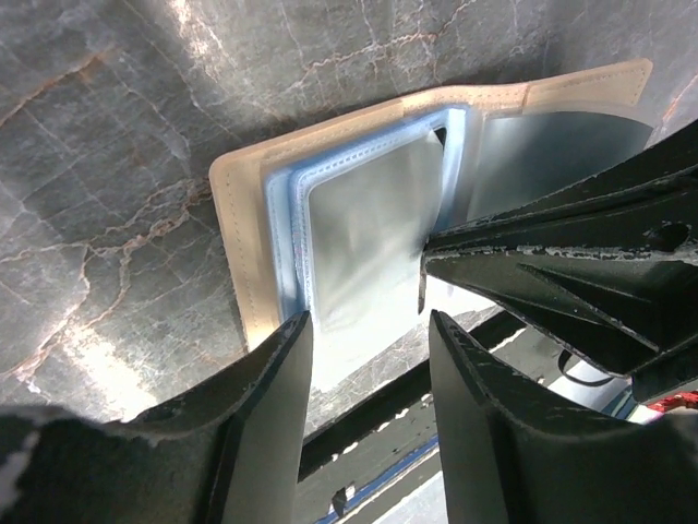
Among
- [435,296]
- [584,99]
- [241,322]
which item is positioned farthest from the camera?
[435,296]

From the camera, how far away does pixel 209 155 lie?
0.116 metres

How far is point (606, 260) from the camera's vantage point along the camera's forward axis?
0.134 meters

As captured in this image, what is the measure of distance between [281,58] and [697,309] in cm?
12.9

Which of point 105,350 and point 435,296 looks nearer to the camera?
point 105,350

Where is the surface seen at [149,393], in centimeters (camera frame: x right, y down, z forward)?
(-6.1, 4.1, 14.9)

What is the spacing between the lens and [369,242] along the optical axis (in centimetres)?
15.1

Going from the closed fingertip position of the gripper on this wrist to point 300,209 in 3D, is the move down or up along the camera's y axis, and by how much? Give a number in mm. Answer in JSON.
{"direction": "up", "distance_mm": 33}

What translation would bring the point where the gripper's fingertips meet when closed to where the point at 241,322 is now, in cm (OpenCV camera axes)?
(-4.1, 0.0, 0.3)

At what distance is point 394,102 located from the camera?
0.134m

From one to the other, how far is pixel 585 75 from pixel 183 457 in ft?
0.596

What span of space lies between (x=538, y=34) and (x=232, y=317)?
13.5 centimetres

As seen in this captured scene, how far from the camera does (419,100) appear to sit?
0.138 meters

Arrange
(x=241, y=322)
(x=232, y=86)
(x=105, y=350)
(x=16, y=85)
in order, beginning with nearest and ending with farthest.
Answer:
(x=16, y=85) → (x=232, y=86) → (x=105, y=350) → (x=241, y=322)

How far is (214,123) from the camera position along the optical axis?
0.112 meters

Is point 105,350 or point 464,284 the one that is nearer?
point 105,350

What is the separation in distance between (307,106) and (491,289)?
9.1 cm

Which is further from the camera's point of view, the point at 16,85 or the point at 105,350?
the point at 105,350

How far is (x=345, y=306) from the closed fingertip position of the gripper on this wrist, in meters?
0.016

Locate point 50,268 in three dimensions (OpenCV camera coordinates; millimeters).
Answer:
(-68, 1, 111)

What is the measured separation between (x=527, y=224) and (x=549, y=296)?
0.028m

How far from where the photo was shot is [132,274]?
4.83 inches

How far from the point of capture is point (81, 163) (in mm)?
101

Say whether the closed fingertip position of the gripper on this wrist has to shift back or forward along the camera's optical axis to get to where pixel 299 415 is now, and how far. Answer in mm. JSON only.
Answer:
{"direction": "back", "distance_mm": 29}

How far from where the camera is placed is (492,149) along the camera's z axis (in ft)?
0.529

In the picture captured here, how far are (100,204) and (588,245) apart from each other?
123 millimetres

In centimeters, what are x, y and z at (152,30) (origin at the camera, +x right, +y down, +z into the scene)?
(-3.8, -4.5, 9.5)
